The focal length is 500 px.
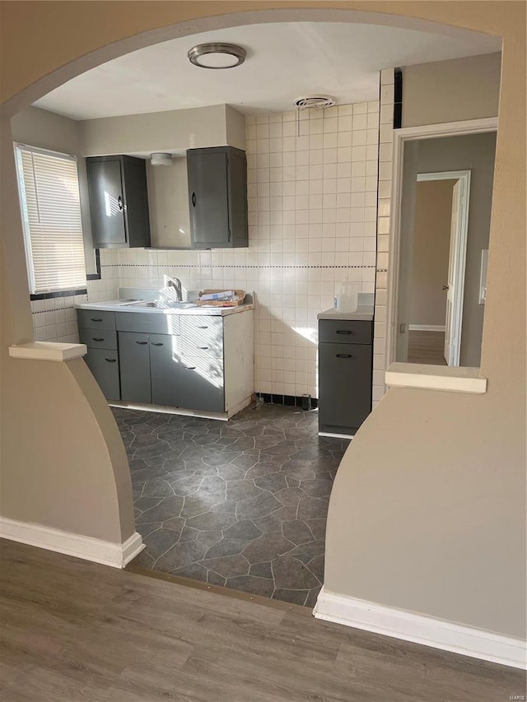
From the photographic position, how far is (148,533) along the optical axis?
2.53 m

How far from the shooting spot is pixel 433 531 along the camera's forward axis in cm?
173

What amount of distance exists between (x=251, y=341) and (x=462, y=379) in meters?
2.98

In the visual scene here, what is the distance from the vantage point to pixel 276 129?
409 cm

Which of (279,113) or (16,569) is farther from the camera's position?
(279,113)

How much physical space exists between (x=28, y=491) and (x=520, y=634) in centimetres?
214

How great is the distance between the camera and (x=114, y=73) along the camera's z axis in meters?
3.12

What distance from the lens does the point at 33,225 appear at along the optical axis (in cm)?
398

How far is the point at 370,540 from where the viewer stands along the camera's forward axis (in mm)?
1817

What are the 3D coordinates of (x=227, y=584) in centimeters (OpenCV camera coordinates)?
(-15, 100, 214)

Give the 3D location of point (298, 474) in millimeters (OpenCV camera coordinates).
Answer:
(221, 778, 3162)

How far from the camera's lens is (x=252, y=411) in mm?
4352

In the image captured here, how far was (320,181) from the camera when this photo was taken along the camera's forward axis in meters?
4.05

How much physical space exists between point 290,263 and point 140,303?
1.41 m

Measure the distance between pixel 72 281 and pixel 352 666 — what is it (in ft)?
12.3

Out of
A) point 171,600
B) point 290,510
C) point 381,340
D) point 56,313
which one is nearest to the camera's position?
point 171,600

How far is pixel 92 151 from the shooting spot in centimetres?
438

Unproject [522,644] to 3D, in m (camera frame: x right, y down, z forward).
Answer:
(0.87, 0.98, 1.68)

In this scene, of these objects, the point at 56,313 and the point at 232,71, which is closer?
the point at 232,71

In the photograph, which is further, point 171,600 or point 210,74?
point 210,74

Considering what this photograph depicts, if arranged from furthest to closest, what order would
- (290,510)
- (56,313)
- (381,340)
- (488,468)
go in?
(56,313), (381,340), (290,510), (488,468)

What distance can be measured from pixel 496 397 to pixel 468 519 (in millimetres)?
436

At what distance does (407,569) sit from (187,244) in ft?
11.5
